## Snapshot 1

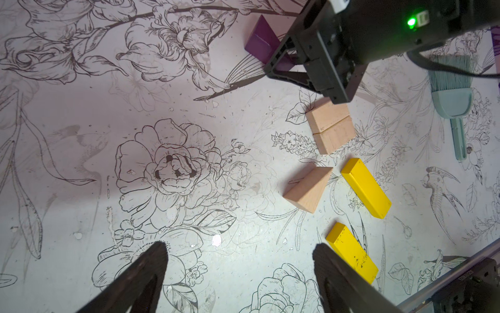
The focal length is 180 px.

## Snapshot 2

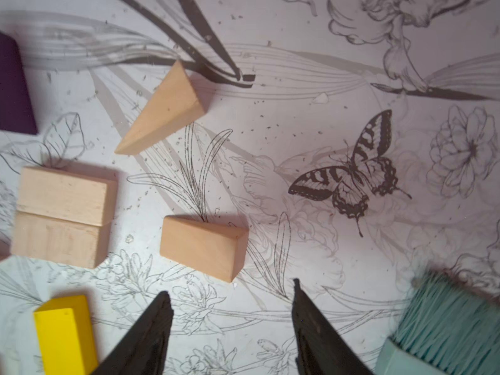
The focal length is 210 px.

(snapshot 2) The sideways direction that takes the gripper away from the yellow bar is right.
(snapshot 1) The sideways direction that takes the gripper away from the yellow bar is left.
